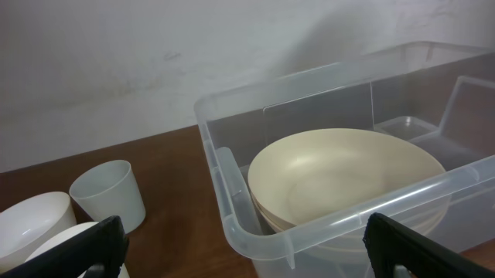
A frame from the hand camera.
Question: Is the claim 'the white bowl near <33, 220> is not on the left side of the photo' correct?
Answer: no

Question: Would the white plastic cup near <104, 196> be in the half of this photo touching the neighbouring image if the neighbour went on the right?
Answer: no

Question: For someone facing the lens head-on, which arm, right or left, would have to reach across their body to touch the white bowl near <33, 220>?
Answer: left

